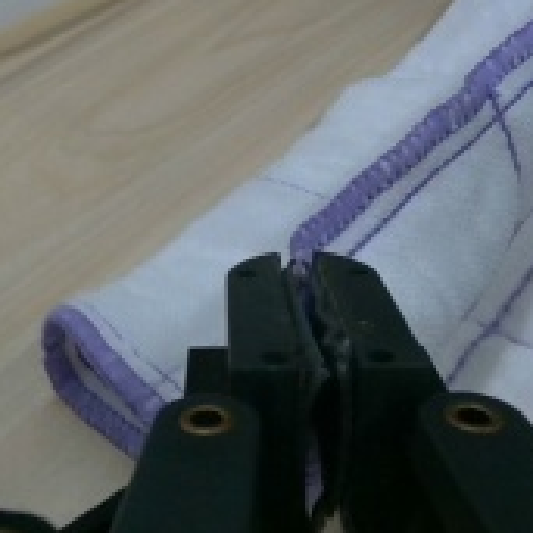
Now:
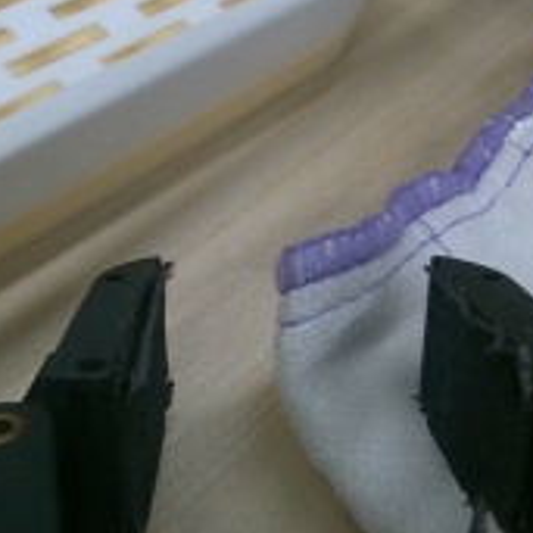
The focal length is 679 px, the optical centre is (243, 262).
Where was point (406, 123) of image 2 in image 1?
out of view
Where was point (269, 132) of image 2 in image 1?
out of view
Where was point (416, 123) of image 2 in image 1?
out of view
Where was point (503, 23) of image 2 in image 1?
out of view
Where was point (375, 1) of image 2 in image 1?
out of view
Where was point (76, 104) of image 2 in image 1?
out of view
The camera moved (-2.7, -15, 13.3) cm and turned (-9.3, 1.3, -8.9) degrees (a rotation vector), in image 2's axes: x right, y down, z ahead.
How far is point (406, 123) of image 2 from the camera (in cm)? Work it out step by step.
In image 1: out of view, so can't triangulate
Depth by eye ≈ 15.6 cm
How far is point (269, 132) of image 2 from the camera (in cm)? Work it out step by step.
In image 1: out of view, so can't triangulate
Depth by eye ≈ 14.8 cm
